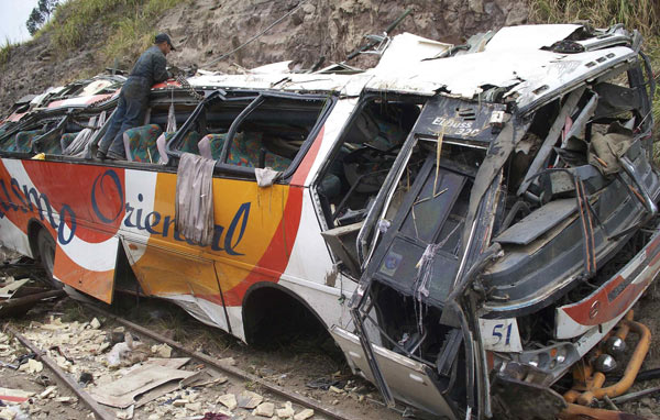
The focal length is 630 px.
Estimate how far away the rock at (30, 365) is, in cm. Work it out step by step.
Edge pixels: (18, 367), (43, 367)
True size ~ 22.4 cm
Size in the image = 43 - 18 = 25 px
Distance from the camera = focal length * true size / size in the image = 630 * 22.4 / 25 = 564.5 cm
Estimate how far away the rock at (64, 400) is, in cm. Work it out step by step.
Edge pixels: (54, 399), (76, 400)
True size ~ 18.3 cm
Size in the image = sqrt((76 - 54)**2 + (400 - 399)**2) = 22 px
Distance from the camera = focal length * true size / size in the image = 630 * 18.3 / 22 = 524.0 cm
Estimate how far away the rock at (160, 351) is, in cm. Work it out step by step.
Edge pixels: (150, 348), (172, 352)
True size ~ 20.8 cm
Size in the image = sqrt((172 - 150)**2 + (352 - 348)**2) = 22 px
Distance from the camera = focal length * true size / size in the image = 630 * 20.8 / 22 = 595.6 cm
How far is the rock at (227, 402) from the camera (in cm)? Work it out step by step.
Edge pixels: (217, 401), (237, 401)
True size ~ 15.1 cm
Size in the image = 237 - 217 = 20 px
Distance from the camera = focal length * true size / size in the image = 630 * 15.1 / 20 = 475.6 cm
